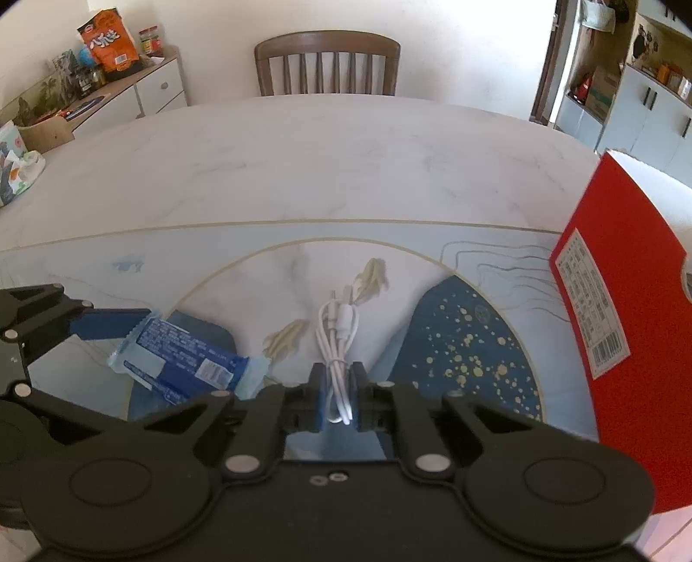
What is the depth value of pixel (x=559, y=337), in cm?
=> Pixel (x=559, y=337) sits about 18.3 centimetres away.
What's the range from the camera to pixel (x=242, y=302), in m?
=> It's 0.197 metres away.
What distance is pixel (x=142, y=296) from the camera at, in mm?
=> I'd estimate 199 millimetres.
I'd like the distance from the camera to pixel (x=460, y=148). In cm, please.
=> Roughly 32.9 centimetres.
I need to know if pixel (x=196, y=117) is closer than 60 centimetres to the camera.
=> yes
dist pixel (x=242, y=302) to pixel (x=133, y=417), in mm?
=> The distance is about 100 millimetres.
